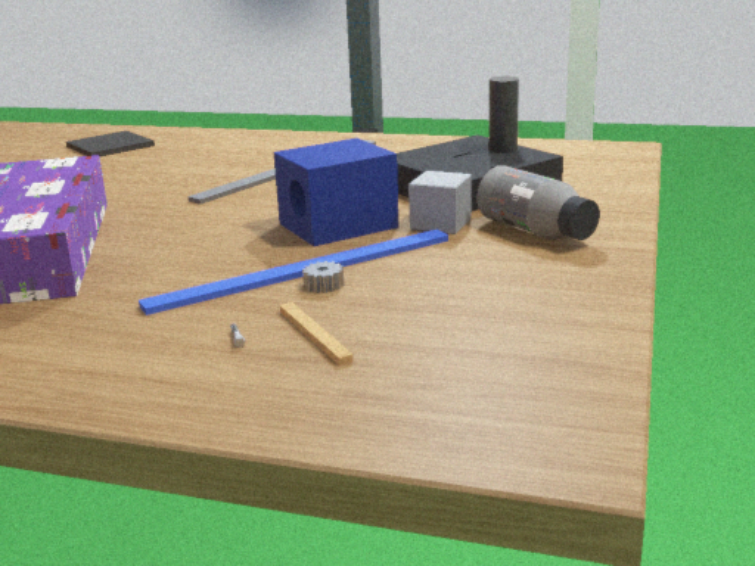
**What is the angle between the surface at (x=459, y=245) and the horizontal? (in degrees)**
0°

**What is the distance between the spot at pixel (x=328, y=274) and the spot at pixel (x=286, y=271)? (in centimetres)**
4.0 cm

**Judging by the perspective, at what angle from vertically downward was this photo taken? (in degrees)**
67°

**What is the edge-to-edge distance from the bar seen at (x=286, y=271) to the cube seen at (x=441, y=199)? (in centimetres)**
0.6 cm

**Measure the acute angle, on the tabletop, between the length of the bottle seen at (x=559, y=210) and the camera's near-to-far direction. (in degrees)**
35°

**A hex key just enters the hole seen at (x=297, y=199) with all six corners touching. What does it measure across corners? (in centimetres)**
3.0 cm

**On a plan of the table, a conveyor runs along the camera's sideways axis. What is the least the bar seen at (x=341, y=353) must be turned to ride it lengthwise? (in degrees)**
62°

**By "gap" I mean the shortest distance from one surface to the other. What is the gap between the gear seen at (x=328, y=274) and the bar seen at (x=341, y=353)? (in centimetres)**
2.8 cm

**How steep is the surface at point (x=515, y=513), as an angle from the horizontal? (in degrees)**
90°

